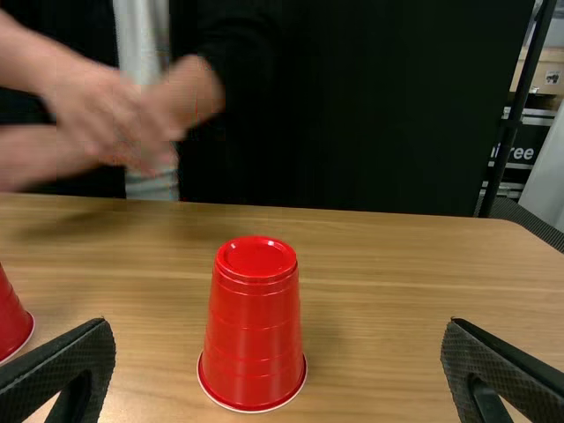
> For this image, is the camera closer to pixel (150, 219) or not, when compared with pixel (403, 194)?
Yes
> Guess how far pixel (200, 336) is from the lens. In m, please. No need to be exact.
About 0.33 metres
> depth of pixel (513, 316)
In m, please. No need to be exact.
About 0.39 metres
